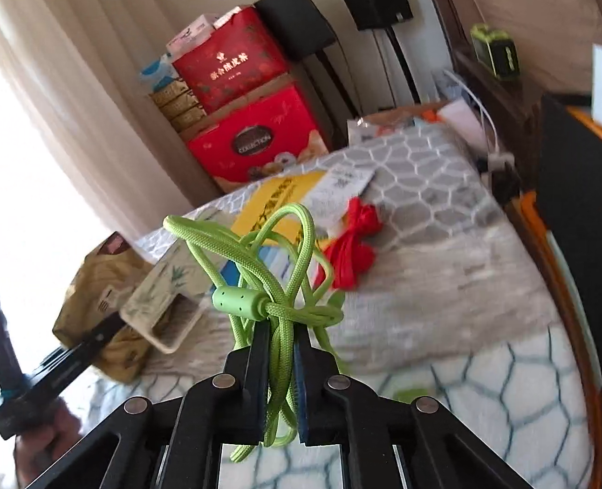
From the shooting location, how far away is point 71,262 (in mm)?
509

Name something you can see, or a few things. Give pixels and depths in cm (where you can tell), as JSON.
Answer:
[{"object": "green cable", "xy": [282, 313]}, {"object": "bed", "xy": [448, 296], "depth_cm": 16.1}]

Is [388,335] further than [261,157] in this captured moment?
No

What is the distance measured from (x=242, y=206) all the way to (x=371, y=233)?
0.201 meters

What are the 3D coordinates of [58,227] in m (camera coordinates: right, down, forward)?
(-0.527, -0.042, 0.462)

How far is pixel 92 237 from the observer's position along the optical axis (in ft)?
1.709

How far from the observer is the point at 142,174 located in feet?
2.046

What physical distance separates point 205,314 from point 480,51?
26.57 inches

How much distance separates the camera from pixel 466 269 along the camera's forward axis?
168 millimetres

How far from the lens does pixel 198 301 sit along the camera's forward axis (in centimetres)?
25.7

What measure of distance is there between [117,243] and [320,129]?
56.3 centimetres

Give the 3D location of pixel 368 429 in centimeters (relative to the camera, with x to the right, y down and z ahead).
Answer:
(1.7, 4.5, 5.8)

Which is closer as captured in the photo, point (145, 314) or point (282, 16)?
point (145, 314)

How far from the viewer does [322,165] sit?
35.7cm

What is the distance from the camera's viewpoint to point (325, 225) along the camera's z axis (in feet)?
0.796

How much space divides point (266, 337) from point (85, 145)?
0.661m

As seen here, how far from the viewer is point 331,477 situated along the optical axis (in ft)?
0.366

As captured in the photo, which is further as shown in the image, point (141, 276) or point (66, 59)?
point (66, 59)
